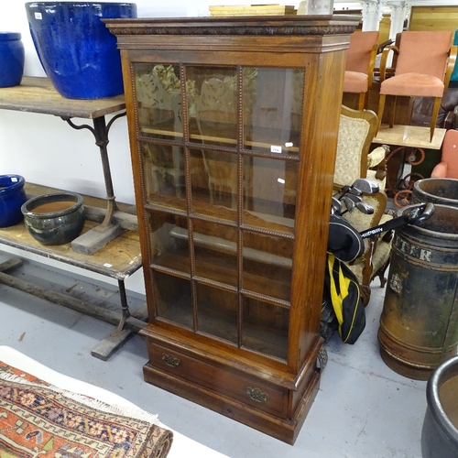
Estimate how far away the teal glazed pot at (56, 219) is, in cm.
191.2
